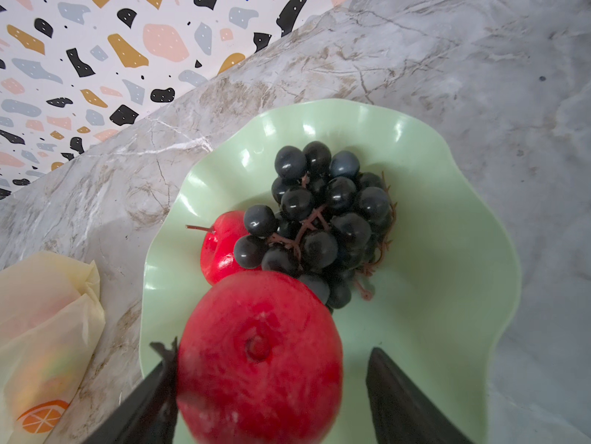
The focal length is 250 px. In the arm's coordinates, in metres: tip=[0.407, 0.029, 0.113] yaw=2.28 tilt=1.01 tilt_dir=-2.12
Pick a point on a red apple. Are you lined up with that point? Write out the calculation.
Red apple: pixel (253, 308)
Where the gripper would land if lowered vertically: (277, 362)
Error right in the picture ≈ 0.005 m, after correcting for the viewing angle (in raw pixels, the point is left of the landing spot)
Error up in the picture ≈ 0.015 m
Picture right, in the arm's axes = (cos(yaw), sin(yaw)) = (cos(2.28), sin(2.28)) = (-0.651, 0.759)
Picture up, in the arm's axes = (-sin(yaw), cos(yaw)) = (-0.759, -0.651)
Move = error right · picture right + error up · picture up = 0.005 · (-0.651, 0.759) + 0.015 · (-0.759, -0.651) = (-0.015, -0.006) m
Goal = tip + move = (0.407, 0.029) + (-0.015, -0.006) = (0.392, 0.023) m
Distance to move = √((-0.015)² + (-0.006)²) = 0.016 m
Lined up (within 0.02 m)? 0.016 < 0.02, so yes
